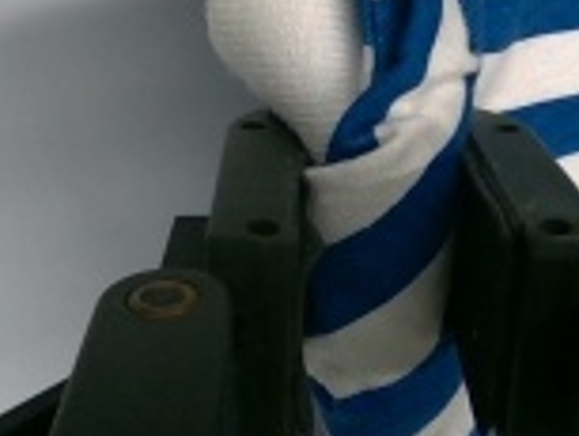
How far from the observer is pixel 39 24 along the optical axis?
165 millimetres

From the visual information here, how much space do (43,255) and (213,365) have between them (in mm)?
109

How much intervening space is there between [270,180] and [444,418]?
3.3cm

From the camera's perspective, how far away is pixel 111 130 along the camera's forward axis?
0.559 ft

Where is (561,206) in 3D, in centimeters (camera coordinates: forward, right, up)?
(7.9, 2.7, 0.1)

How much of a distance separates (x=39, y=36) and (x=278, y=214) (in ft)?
0.343

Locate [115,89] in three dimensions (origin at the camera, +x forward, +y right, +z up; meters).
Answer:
(0.171, -0.036, 0.027)

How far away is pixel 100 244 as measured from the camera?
16.9 cm

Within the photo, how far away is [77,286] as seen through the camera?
0.167 metres

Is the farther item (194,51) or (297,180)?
(194,51)

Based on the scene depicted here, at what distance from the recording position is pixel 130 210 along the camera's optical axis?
172 millimetres

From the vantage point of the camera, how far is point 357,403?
3.50 inches

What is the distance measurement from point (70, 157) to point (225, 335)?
0.355 ft

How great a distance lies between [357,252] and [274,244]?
0.015 metres

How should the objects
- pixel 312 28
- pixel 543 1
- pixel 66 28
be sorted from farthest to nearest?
pixel 66 28
pixel 543 1
pixel 312 28

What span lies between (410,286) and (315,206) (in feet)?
0.044

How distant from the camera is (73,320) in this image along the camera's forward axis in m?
0.167

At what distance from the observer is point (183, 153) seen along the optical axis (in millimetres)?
176

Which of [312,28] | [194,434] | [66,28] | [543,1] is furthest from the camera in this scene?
[66,28]

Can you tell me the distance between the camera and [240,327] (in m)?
0.078

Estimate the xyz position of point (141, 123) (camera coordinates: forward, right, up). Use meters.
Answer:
(0.173, -0.031, 0.020)

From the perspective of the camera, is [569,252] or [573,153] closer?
[569,252]

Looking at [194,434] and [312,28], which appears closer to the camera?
[194,434]
